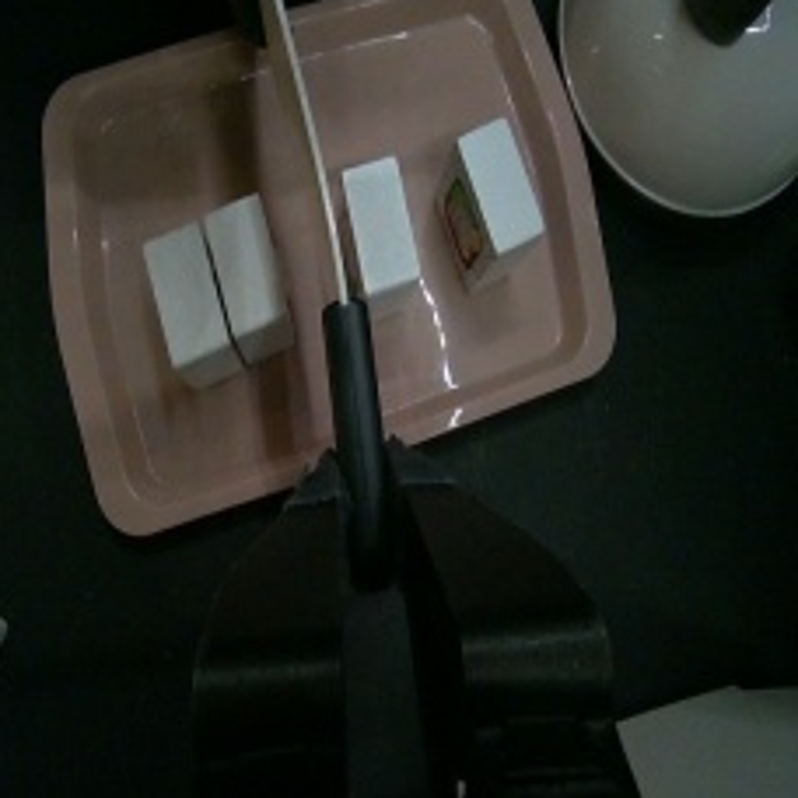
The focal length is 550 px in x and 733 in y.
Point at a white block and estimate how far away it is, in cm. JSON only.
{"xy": [201, 351], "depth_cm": 19.4}
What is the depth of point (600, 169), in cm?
25.0
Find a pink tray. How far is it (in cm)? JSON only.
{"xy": [138, 152], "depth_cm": 24.2}
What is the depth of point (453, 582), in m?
0.086
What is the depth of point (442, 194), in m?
0.235
